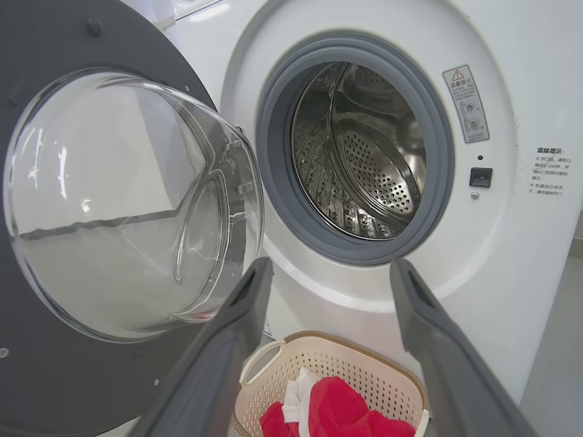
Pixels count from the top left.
[request] What's the distance to the surface at x=382, y=29 from the camera position?
[reply] Maybe 31.9 centimetres.
[request] depth of the surface at x=382, y=355 relative to the surface at x=497, y=22, how much more
[reply] 25.9 centimetres behind.
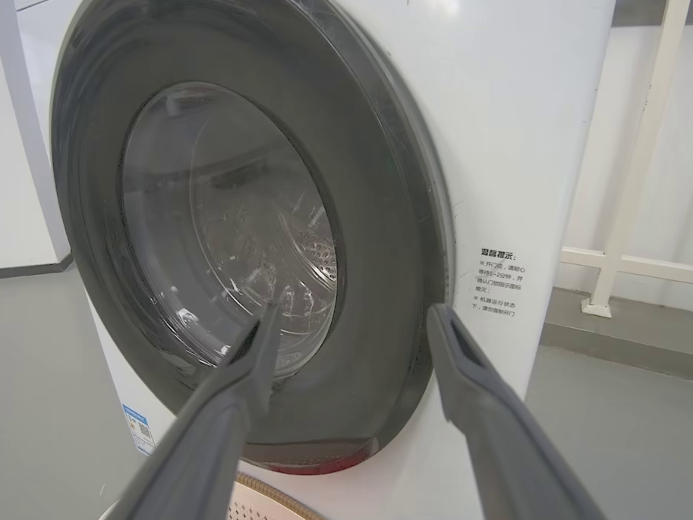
[request] What's the distance to the surface at x=474, y=178 from the camera position?
[reply] Maybe 23.7 centimetres.
[request] depth of the surface at x=174, y=260 relative to the surface at x=399, y=421, how much more
[reply] 17.5 centimetres behind.
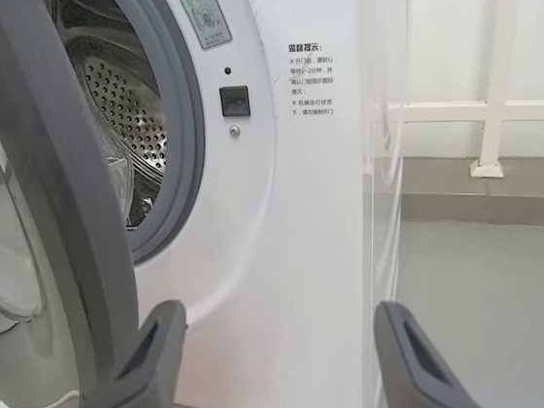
[request] What's the distance to the surface at x=490, y=129 from the camera position?
[reply] Maybe 106.9 centimetres.
